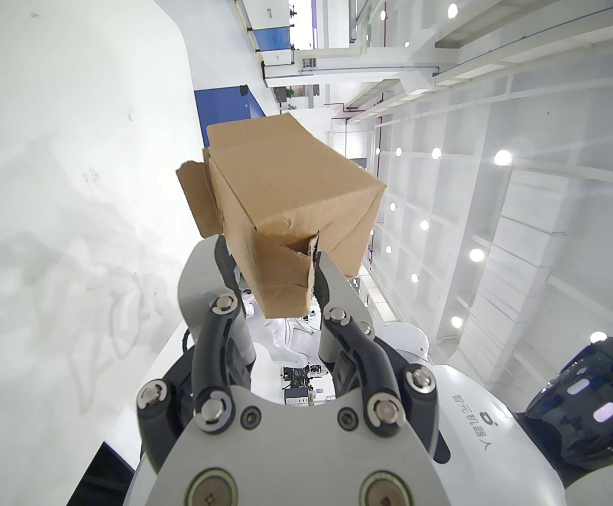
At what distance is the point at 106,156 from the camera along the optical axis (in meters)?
0.287

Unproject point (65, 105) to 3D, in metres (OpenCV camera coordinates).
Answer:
(-0.256, -0.169, 0.227)

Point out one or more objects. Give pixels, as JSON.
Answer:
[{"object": "carton", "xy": [288, 191]}]

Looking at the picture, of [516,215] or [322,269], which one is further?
[516,215]

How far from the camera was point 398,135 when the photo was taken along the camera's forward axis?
235.20 inches

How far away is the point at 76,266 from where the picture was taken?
24.0 centimetres

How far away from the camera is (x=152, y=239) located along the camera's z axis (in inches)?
14.88

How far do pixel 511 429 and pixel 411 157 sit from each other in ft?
20.916

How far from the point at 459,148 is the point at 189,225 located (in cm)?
522.6

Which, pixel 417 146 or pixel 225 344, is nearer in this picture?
pixel 225 344

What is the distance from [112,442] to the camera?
58.2 centimetres

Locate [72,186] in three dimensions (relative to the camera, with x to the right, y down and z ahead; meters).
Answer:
(-0.251, -0.080, 0.238)

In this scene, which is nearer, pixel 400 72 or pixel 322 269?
pixel 322 269

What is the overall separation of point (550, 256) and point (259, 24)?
6.104 meters

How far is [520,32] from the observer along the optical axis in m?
2.669

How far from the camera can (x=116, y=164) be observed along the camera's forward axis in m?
0.304

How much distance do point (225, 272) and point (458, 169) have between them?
17.459 feet

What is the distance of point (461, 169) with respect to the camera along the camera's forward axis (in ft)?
13.367
